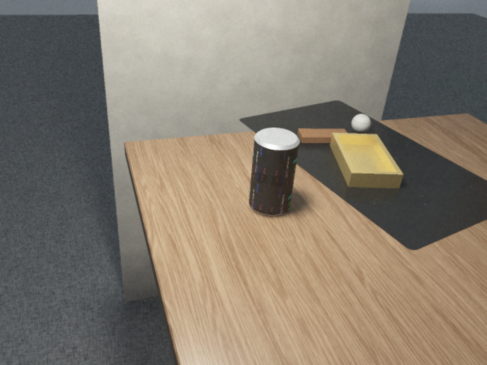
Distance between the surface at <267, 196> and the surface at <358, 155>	28 cm
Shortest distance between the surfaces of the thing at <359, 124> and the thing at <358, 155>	5 cm
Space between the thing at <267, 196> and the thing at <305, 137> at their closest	20 cm
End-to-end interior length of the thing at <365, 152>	14 cm
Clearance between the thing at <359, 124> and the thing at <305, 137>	2 cm
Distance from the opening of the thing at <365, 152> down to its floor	2 cm
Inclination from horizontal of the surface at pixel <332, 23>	90 degrees
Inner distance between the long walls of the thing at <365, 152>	7 cm
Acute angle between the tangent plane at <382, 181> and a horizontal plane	90 degrees
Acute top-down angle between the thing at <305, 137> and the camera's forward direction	80 degrees
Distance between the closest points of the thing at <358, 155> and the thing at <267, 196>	12 cm
